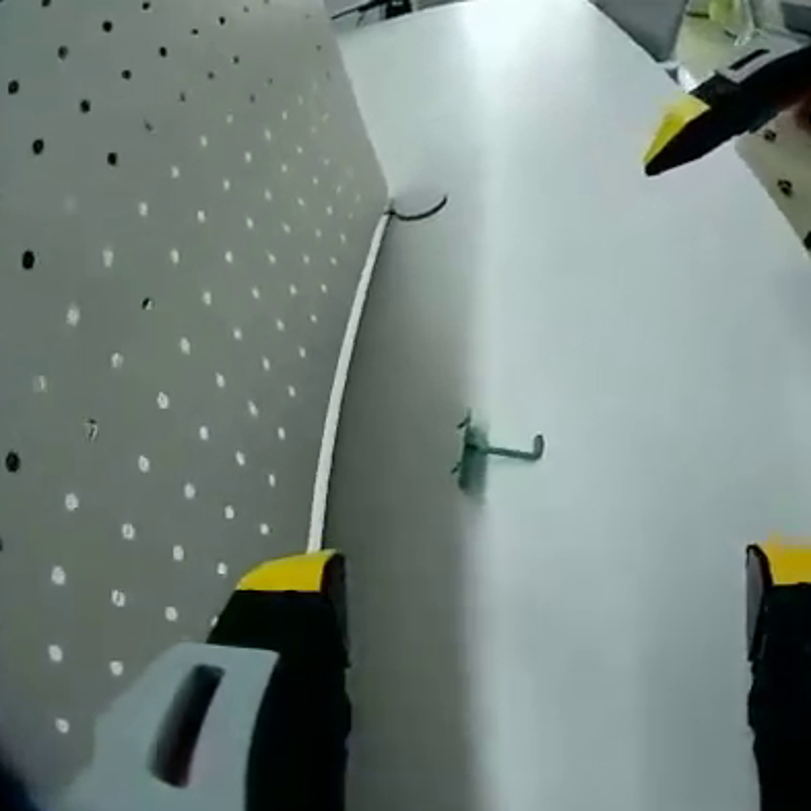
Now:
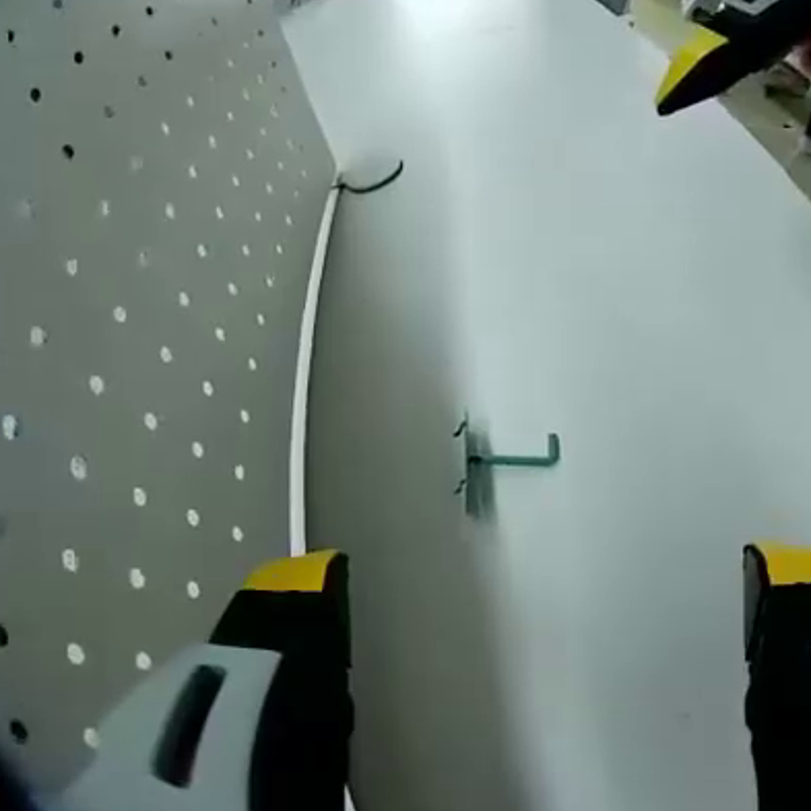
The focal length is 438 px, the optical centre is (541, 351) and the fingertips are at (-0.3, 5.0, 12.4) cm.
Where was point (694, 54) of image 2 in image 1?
[680, 120]
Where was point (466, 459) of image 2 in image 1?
[464, 446]
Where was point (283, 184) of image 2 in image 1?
[319, 202]
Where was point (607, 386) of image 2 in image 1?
[595, 399]
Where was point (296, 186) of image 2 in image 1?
[328, 204]
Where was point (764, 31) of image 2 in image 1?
[747, 97]
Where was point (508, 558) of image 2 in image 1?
[493, 533]
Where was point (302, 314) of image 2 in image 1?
[344, 329]
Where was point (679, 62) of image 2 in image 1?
[667, 127]
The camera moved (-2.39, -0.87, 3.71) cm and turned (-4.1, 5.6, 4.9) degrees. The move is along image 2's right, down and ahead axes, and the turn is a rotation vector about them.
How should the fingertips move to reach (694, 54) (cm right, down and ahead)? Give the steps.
Match in image 1: (680, 120)
Lens distortion: too large to triangulate
Depth by eye ≈ 14.6 cm
Right of the camera ≈ 6.5 cm
Down from the camera ≈ -12.6 cm
From the fingertips = (right, down, depth) - fingertips = (6.5, -12.6, 14.6) - (-0.3, 5.0, 12.4) = (6.8, -17.6, 2.2) cm
Between the fingers? no
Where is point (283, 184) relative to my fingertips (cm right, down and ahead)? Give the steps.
Match in image 1: (319, 202)
Lens distortion: too large to triangulate
Depth by eye ≈ 21.9 cm
Right of the camera ≈ -15.7 cm
Down from the camera ≈ -10.1 cm
From the fingertips = (right, down, depth) - fingertips = (-15.7, -10.1, 21.9) - (-0.3, 5.0, 12.4) = (-15.4, -15.1, 9.5) cm
Between the fingers? no
